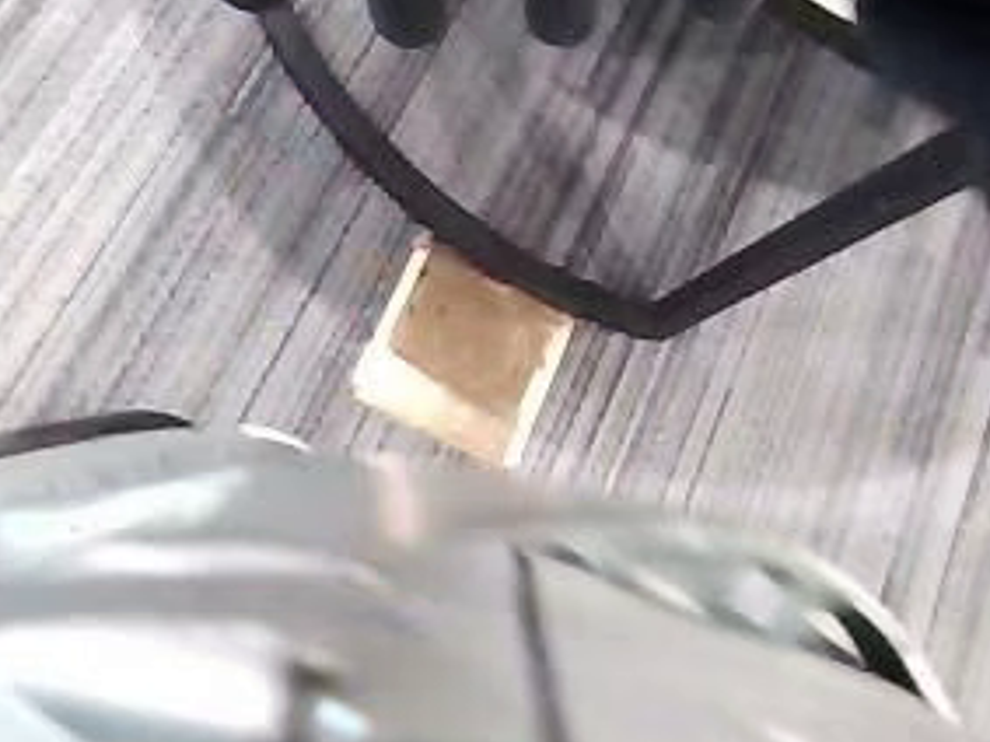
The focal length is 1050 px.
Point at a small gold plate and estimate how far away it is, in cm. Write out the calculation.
Position in the image: (463, 355)
Opposite edges: (382, 315), (543, 392)
Size in pixels = sqrt((543 - 382)^2 + (392 - 315)^2) = 178 px
True size: about 10.5 cm
Distance = focal length * true size / size in pixels = 1050 * 10.5 / 178 = 61.9 cm
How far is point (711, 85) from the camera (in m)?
0.708
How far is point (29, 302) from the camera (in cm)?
56.0
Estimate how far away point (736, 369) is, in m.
0.660
